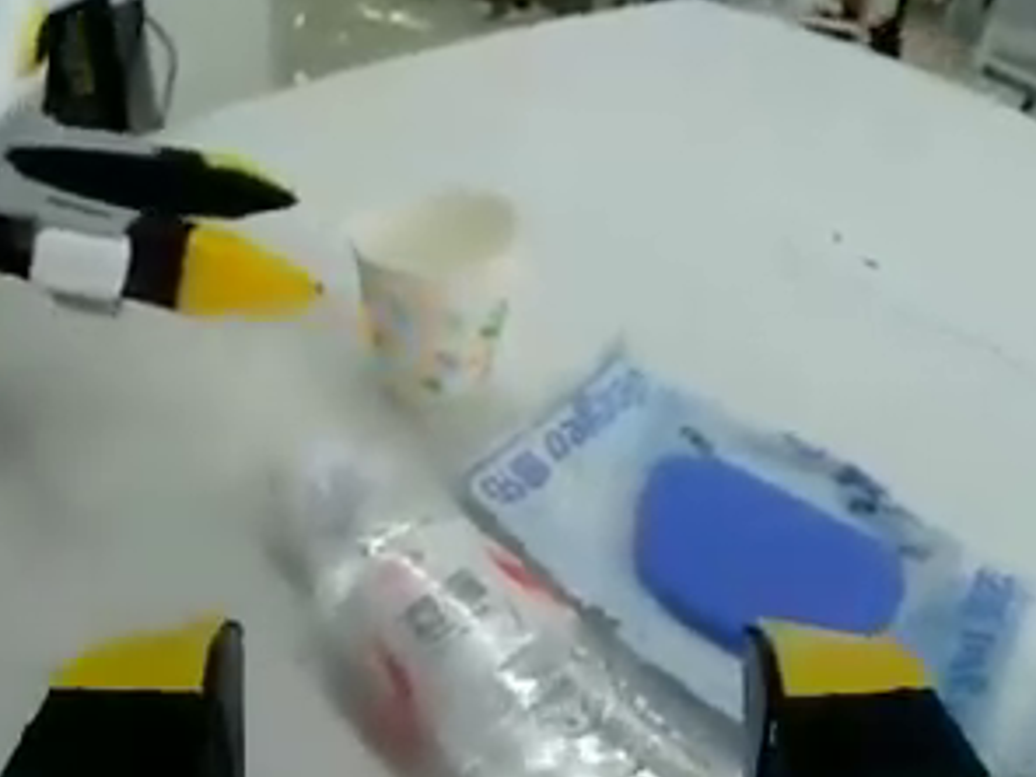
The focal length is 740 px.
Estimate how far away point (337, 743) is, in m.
0.200
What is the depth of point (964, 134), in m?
0.657
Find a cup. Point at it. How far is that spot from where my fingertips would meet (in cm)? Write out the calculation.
Where the fingertips would meet: pixel (548, 608), depth ≈ 12.8 cm
Cup: pixel (442, 271), depth ≈ 30.3 cm
Ahead = object depth - fingertip depth = 30.3 - 12.8 = 17.5 cm
Right of the fingertips ≈ -2.9 cm
Down from the fingertips ≈ -7.0 cm
Distance = √(ahead² + right² + down²) = √(17.5² + (-2.9)² + (-7.0)²) = 19.1 cm
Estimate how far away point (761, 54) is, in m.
0.818
